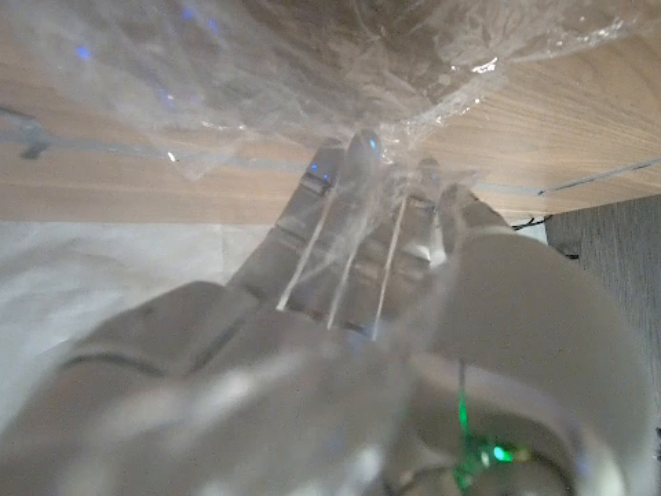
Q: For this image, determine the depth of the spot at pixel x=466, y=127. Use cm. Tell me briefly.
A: Relative to the camera, the spot at pixel x=466, y=127 sits at a depth of 17.9cm.
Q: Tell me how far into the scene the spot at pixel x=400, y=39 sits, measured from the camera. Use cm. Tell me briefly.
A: From the viewpoint of this photo, the spot at pixel x=400, y=39 is 10.8cm away.
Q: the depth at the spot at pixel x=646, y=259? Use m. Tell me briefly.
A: The depth of the spot at pixel x=646, y=259 is 1.223m.
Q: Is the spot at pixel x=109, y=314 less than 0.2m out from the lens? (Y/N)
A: N
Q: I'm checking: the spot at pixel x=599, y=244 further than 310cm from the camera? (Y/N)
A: N
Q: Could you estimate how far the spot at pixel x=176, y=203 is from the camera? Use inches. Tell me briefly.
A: From the lens, the spot at pixel x=176, y=203 is about 13.5in away.
